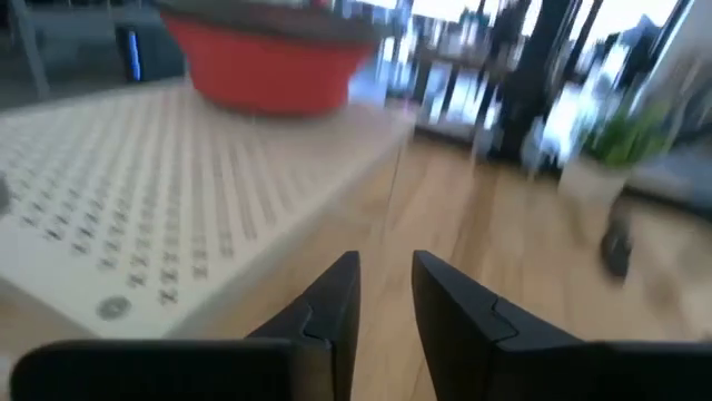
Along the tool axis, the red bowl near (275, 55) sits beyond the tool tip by 6.6 inches.
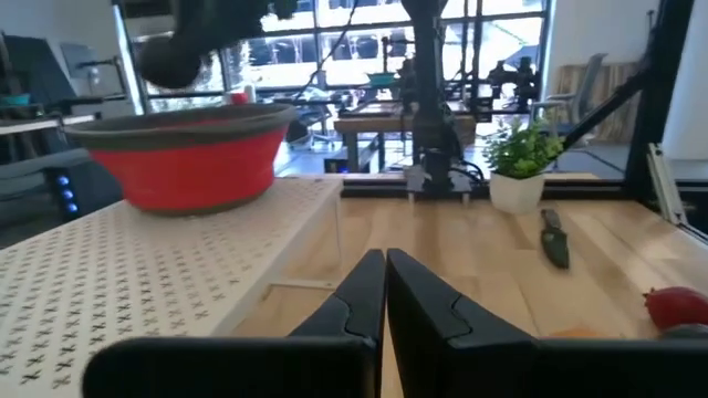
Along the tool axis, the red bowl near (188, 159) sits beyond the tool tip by 6.7 inches.
